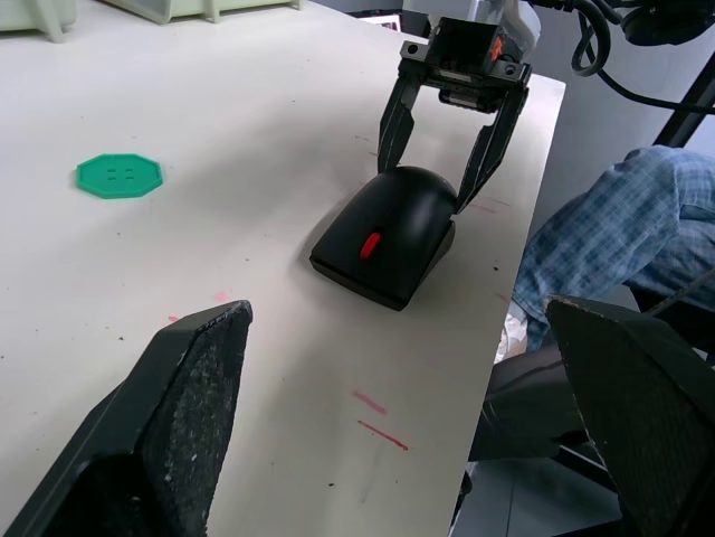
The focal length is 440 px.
(1) Say the depth of the mouse @ (x=391, y=228).
Solution: 24.1 centimeters
(2) Say the depth of the surface at (x=60, y=415).
Solution: 15.1 centimeters
(3) Say the depth of the surface at (x=398, y=474).
Solution: 16.0 centimeters
(4) Say the depth of the surface at (x=479, y=387).
Solution: 19.9 centimeters
(5) Say the depth of the surface at (x=248, y=433).
Solution: 16.1 centimeters
(6) Say the depth of the surface at (x=69, y=198).
Solution: 24.0 centimeters
